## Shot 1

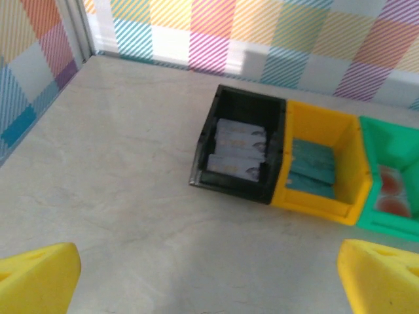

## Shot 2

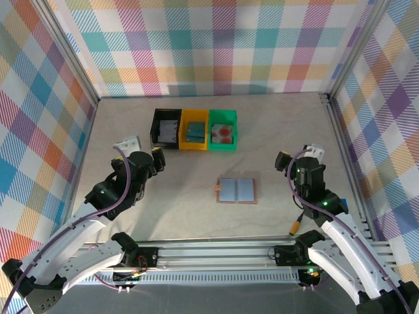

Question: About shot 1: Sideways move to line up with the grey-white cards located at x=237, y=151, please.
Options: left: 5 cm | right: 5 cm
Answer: right: 5 cm

